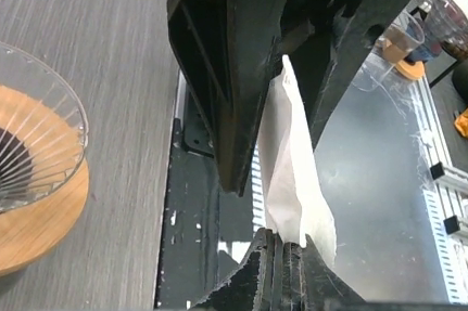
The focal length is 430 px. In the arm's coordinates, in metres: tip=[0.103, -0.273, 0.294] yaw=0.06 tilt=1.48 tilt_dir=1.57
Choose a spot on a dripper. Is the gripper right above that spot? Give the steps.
Dripper: at (10, 135)
Where the gripper would land: (283, 237)
Error right in the image ≈ -0.102 m
Error up in the image ≈ 0.092 m
Image right, in the arm's axes = (cos(yaw), sin(yaw)) = (cos(0.06), sin(0.06)) = (0.998, 0.060)
Image up, in the arm's axes = (-sin(yaw), cos(yaw)) = (-0.060, 0.998)
Move = error right × image right + error up × image up = -0.102 × (0.998, 0.060) + 0.092 × (-0.060, 0.998) = (-0.107, 0.086) m
Goal = tip + move = (0.103, -0.273) + (-0.107, 0.086) = (-0.004, -0.187) m
Distance to move = √((-0.107)² + 0.086²) = 0.137 m
Lined up (within 0.02 m)? 0.137 ≥ 0.02, so no
